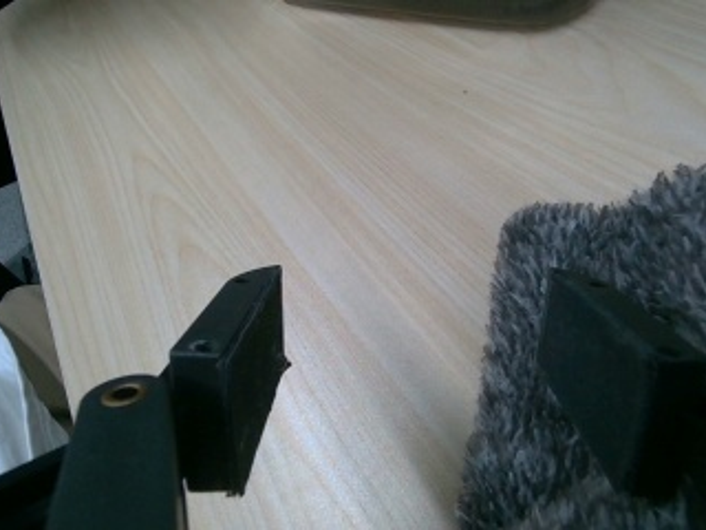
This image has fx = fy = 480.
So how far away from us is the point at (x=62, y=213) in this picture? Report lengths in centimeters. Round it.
It's roughly 26 cm from the lens.

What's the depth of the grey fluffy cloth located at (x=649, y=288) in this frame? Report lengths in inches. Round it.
I'd say 3 in.

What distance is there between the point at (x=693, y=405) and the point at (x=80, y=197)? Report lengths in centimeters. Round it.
I get 28 cm.

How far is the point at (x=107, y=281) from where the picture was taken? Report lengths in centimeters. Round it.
Somewhere near 22 cm.

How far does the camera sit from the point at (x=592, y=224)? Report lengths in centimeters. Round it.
Depth: 9 cm.

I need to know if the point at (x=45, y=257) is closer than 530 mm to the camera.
yes

